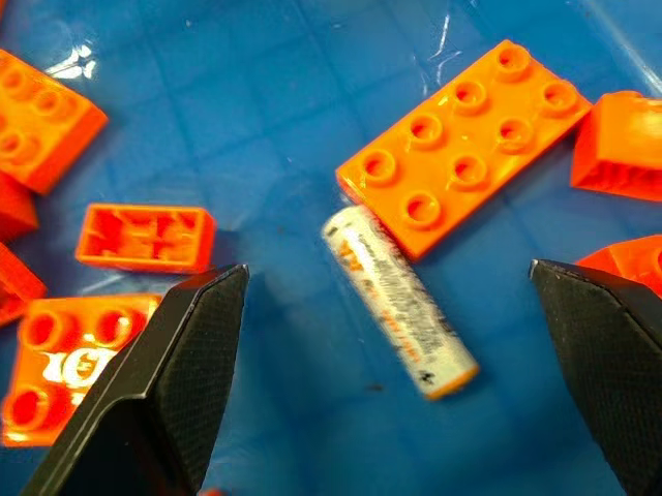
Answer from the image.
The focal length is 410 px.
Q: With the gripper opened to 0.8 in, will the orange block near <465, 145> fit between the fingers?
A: Nope
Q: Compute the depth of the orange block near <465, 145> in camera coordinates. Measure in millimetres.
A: 108 mm
